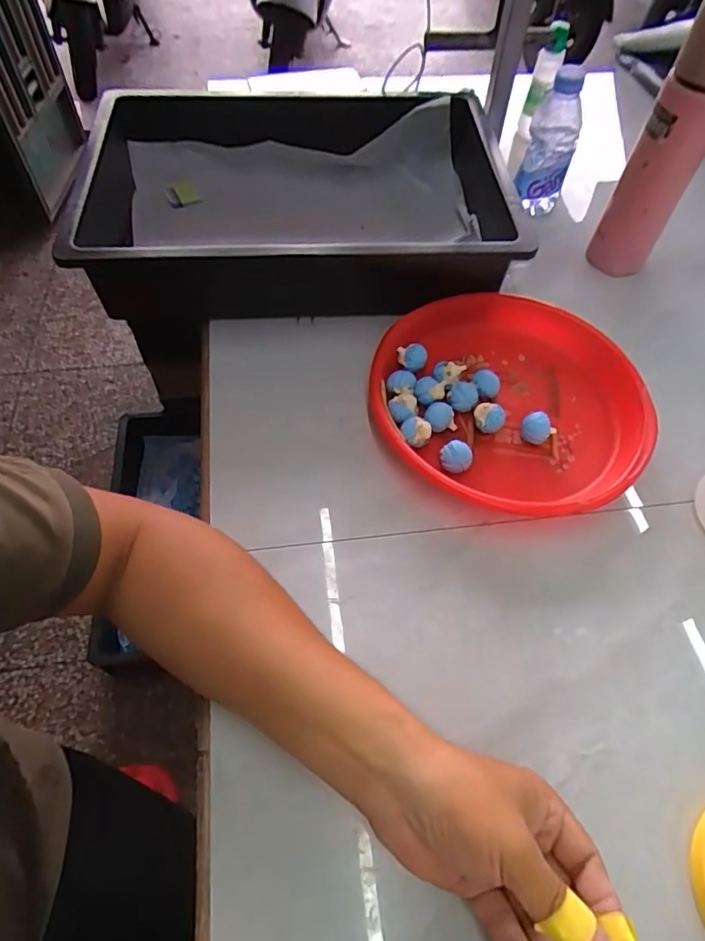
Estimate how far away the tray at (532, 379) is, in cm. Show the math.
Edges: (368, 403), (653, 403)
Physical size ≈ 27.3 cm
Size in pixels = 653 - 368 = 285 px
Focal length ≈ 540 px
Depth = focal length * physical size / size in pixels = 540 * 27.3 / 285 = 51.7 cm
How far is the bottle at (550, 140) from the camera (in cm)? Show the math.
Edges: (574, 65), (531, 216)
Physical size ≈ 18.7 cm
Size in pixels = sqrt((574 - 531)^2 + (216 - 65)^2) = 157 px
Depth = focal length * physical size / size in pixels = 540 * 18.7 / 157 = 64.3 cm
